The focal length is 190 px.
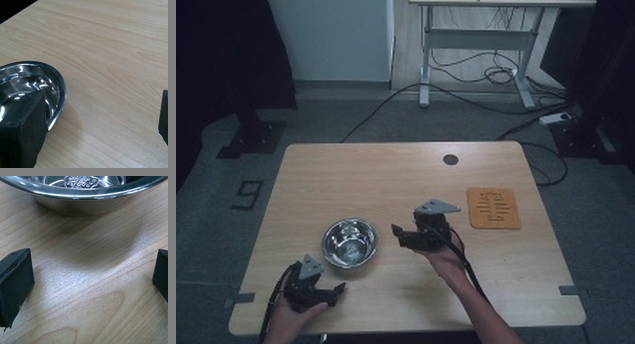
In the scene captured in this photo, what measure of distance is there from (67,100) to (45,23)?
228mm

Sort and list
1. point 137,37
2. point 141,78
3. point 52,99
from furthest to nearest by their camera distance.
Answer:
point 137,37 → point 141,78 → point 52,99

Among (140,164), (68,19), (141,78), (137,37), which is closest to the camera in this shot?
(140,164)

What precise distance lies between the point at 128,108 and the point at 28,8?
0.38 meters

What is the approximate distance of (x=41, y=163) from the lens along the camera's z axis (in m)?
0.21

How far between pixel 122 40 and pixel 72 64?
99 mm

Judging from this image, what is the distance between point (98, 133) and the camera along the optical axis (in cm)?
22.5

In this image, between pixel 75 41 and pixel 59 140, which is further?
pixel 75 41

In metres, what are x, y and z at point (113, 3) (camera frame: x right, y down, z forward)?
(0.066, -0.182, 0.441)

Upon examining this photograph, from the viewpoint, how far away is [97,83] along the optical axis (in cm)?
28.1

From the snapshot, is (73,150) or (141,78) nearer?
(73,150)

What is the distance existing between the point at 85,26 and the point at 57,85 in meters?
0.20

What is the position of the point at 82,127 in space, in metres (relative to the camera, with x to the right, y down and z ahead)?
(-0.002, 0.053, 0.234)

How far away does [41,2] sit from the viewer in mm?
504

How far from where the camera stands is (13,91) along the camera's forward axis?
10.57 inches

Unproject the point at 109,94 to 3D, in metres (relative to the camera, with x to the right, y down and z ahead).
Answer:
(0.035, 0.015, 0.263)

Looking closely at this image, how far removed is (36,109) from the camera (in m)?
0.08

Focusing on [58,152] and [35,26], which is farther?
[35,26]

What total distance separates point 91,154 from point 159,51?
0.644ft

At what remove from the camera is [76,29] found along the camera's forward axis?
1.272 feet

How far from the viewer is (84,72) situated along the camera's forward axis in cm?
30.1

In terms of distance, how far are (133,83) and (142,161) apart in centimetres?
11.0

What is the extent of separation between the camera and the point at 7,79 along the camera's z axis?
0.876 ft
